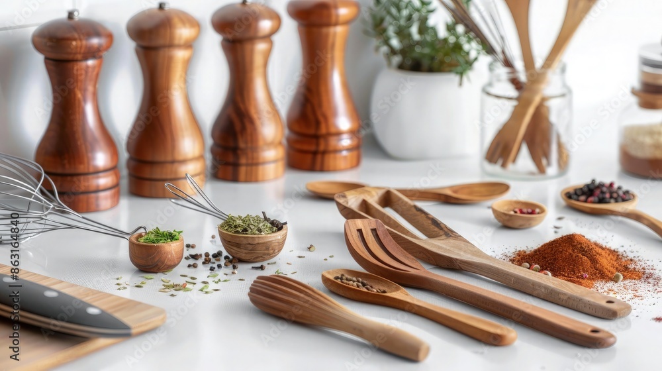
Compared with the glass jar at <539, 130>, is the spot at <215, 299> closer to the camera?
Yes.
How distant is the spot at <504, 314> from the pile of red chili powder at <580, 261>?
About 0.113 m.
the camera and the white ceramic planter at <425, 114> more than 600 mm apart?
Yes.
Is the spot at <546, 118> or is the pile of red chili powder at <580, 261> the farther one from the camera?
The spot at <546, 118>.
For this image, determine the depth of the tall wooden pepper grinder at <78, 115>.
About 0.973 m.
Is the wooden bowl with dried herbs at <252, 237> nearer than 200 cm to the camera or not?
Yes.
